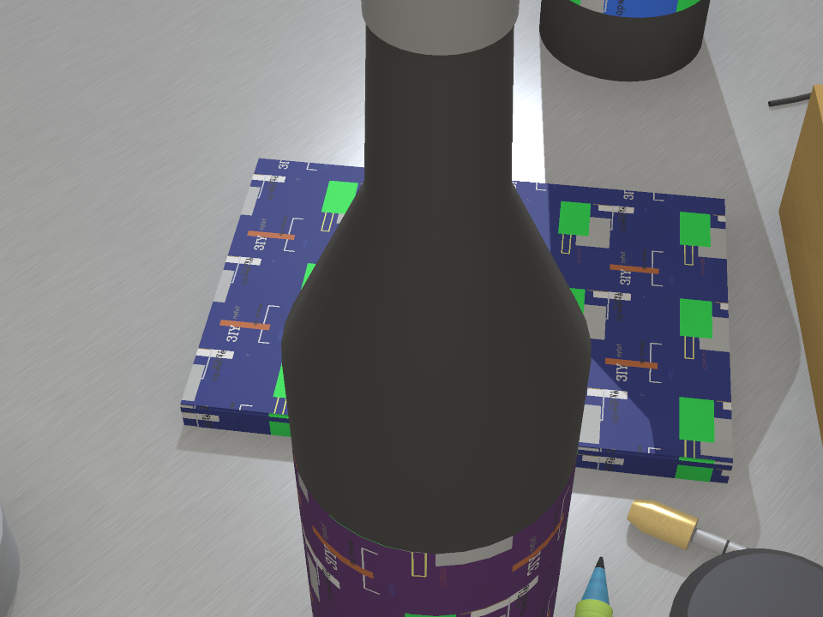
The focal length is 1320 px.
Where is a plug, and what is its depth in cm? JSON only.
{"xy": [675, 527], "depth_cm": 49.3}
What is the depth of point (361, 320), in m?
0.291
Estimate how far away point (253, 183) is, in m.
0.617
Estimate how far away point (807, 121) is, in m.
0.575
